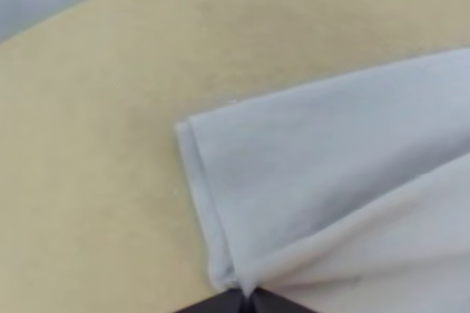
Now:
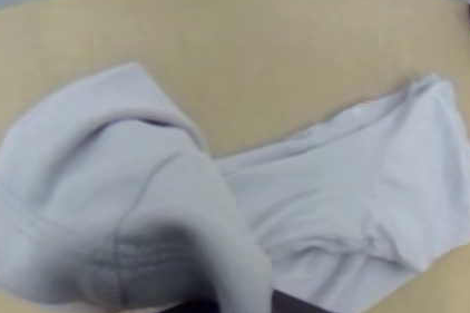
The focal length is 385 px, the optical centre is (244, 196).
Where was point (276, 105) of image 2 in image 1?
[423, 49]
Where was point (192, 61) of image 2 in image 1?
[320, 15]
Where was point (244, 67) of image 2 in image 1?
[377, 14]
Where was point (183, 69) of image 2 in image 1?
[313, 24]
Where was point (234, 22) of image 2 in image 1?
out of view
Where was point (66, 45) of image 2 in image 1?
[174, 19]
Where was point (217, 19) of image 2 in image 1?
out of view
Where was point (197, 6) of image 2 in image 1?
out of view
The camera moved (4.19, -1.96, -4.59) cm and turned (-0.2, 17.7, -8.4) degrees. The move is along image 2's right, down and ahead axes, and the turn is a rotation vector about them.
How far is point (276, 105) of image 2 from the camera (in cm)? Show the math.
Same point in image 1: (423, 49)
Lens distortion: too large to triangulate
Estimated depth ≈ 35.5 cm
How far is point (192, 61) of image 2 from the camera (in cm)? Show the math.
Same point in image 1: (320, 15)
Lens distortion: too large to triangulate
Estimated depth ≈ 33.6 cm
